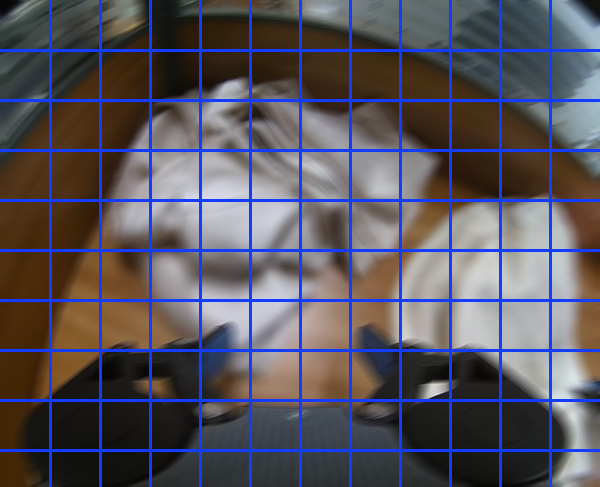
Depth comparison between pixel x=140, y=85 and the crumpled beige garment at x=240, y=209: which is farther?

pixel x=140, y=85

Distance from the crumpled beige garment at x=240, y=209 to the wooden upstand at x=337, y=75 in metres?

0.196

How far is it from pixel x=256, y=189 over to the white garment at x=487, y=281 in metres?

0.186

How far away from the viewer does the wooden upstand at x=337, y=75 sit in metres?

0.247

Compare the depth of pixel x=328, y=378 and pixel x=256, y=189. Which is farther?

pixel x=328, y=378

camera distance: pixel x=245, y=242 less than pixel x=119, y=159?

yes

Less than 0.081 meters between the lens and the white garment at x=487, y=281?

no

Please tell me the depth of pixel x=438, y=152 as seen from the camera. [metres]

0.287

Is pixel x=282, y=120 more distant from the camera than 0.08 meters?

yes

